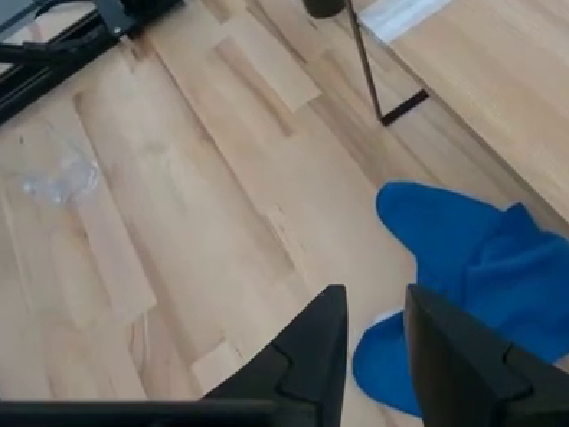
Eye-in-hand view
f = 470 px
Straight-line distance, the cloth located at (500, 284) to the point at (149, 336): 0.337 m.
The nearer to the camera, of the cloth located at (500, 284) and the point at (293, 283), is the cloth located at (500, 284).
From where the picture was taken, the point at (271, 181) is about 0.510 m away.
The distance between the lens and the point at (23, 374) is 0.519 m.
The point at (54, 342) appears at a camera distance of 0.522 m.
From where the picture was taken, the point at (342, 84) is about 0.537 m away.
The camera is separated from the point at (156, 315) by 0.489 m.
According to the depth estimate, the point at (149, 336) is 0.481 m from the camera.
